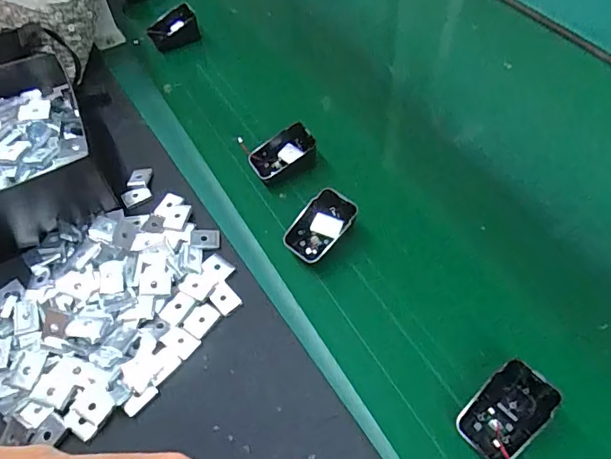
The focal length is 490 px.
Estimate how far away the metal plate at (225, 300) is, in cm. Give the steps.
Endpoints: (215, 285), (236, 309)
Physical size ~ 2.7 cm
Size in pixels = sqrt((236 - 215)**2 + (309 - 285)**2) = 32 px
Distance from the camera = focal length * physical size / size in pixels = 490 * 2.7 / 32 = 41.3 cm
